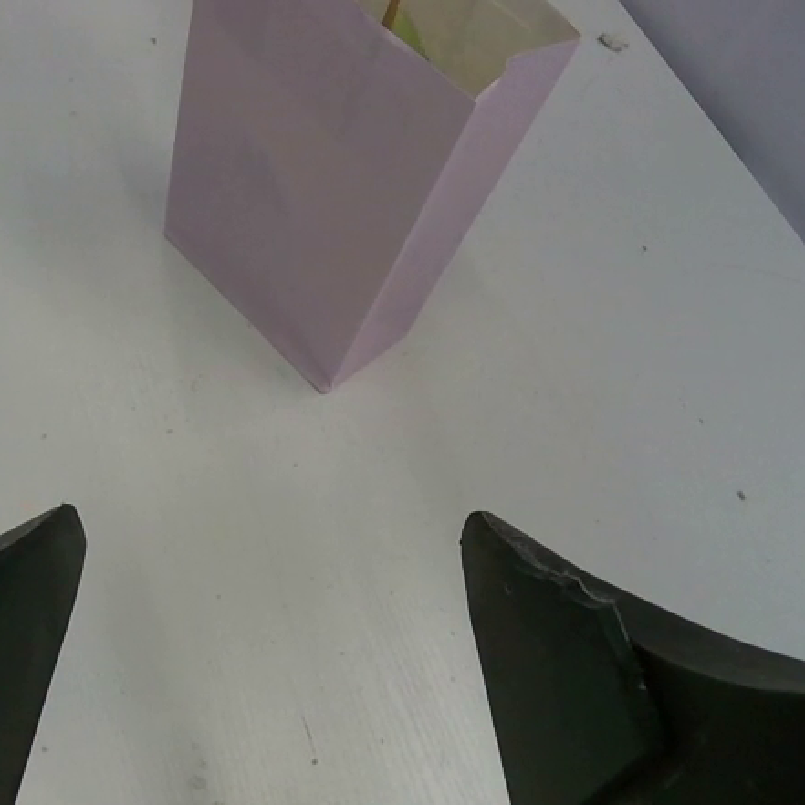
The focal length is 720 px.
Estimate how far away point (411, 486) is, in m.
0.412
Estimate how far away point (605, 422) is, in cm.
46.5
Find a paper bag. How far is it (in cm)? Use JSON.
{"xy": [344, 154], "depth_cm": 30.8}
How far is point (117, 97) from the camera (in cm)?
50.5
